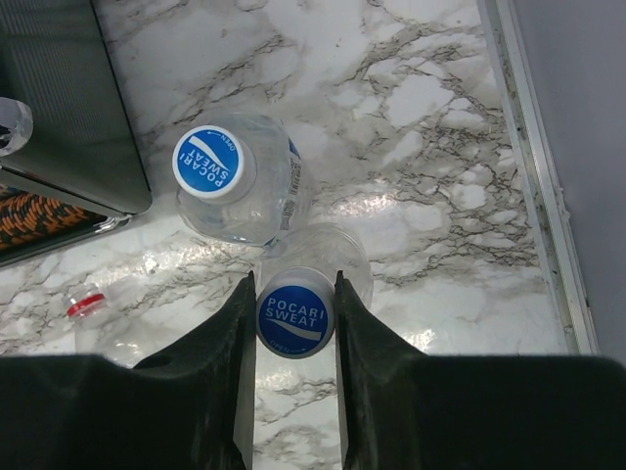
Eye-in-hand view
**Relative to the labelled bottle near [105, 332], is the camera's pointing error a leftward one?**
No.

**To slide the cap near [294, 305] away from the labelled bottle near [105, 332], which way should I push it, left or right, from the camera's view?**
Right.

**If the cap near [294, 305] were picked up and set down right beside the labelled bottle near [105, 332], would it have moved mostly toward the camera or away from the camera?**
Away from the camera.

